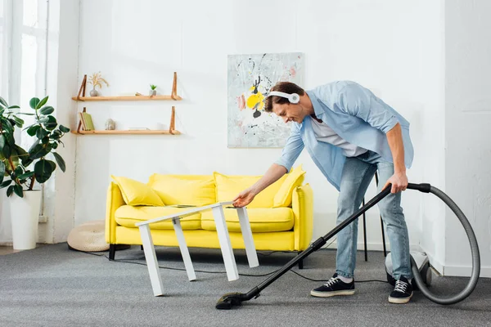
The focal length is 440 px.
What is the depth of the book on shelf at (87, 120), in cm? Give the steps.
Endpoints: (84, 111), (88, 130)
Real span ~ 18.5 cm
Apparent span = sqrt((88 - 84)**2 + (130 - 111)**2) = 19 px
Distance from the camera = focal length * real span / apparent span = 440 * 18.5 / 19 = 428.4 cm
